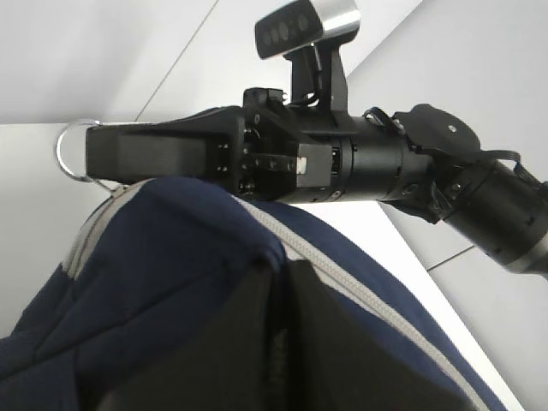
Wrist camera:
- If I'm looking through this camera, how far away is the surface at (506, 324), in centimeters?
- 62.6cm
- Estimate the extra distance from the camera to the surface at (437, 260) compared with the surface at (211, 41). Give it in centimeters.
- 25.8cm
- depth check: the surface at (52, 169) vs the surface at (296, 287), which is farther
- the surface at (52, 169)
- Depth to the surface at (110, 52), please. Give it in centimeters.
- 35.5cm
